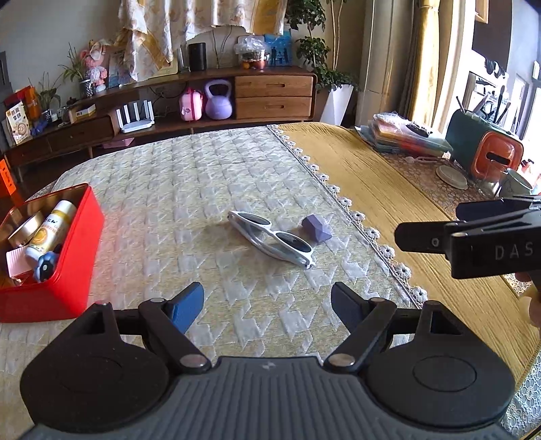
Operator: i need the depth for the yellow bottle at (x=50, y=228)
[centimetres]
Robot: 23.7
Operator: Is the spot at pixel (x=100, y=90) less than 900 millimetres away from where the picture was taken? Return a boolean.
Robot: false
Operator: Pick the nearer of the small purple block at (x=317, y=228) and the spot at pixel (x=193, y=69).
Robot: small purple block at (x=317, y=228)
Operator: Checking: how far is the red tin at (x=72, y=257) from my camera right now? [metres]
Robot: 0.211
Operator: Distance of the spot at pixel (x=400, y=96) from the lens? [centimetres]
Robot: 140.1
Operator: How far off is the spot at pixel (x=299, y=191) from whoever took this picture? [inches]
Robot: 14.7
